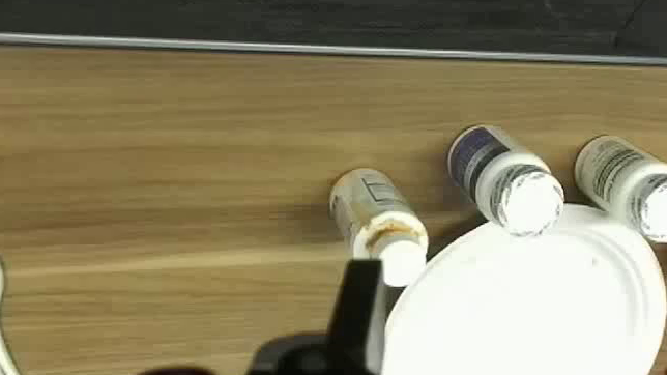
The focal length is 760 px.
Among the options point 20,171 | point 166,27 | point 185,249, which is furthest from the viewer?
point 166,27

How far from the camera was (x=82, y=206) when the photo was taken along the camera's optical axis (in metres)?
0.457

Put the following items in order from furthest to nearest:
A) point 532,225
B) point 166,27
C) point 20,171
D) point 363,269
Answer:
1. point 166,27
2. point 20,171
3. point 532,225
4. point 363,269

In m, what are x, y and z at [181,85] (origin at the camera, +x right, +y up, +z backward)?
(-0.083, 0.057, -0.440)

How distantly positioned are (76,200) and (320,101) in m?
0.148

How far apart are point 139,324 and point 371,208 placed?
0.173 m

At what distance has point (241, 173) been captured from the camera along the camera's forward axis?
46.4 cm

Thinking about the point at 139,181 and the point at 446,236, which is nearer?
the point at 139,181

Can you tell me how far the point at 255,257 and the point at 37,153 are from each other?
5.28 inches

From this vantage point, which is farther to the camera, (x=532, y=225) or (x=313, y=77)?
(x=313, y=77)

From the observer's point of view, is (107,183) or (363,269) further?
(107,183)

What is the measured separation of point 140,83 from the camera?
0.437 m

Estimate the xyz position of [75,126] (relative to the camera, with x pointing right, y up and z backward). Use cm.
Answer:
(-13.9, 3.3, -44.0)

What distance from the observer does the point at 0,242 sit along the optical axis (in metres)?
0.456

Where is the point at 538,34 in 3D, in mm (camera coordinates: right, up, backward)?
(454, 341, -1641)

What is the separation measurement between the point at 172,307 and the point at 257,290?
51mm

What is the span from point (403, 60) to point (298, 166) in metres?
0.090

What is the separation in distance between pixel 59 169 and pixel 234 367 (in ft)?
0.546

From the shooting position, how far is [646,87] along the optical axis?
0.486 meters

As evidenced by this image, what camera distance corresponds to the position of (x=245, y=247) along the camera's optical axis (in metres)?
0.481

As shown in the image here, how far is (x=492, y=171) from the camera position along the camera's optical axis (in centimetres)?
41.9

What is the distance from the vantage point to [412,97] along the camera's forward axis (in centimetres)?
46.3

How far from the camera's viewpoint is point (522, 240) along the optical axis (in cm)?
48.7
